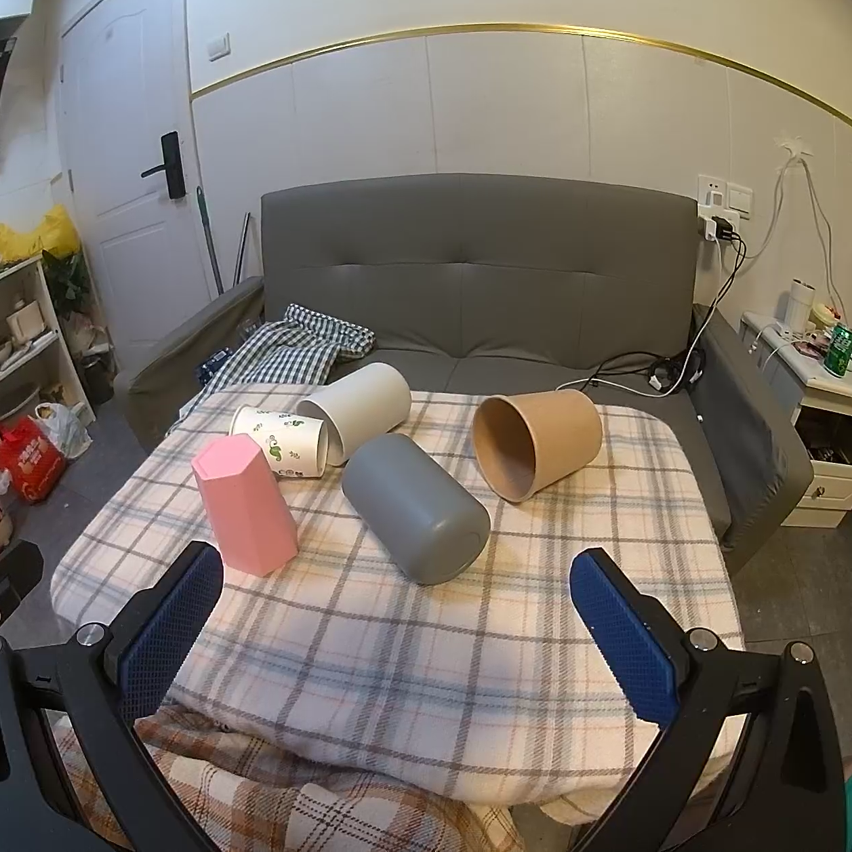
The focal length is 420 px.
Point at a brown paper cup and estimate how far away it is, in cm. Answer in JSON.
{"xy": [520, 455], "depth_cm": 37.9}
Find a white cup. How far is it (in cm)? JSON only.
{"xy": [366, 403], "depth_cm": 38.6}
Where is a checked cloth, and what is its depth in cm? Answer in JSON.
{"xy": [472, 688], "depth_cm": 21.3}
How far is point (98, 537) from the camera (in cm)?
32.4
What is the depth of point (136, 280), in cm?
144.1
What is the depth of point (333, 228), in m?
0.996
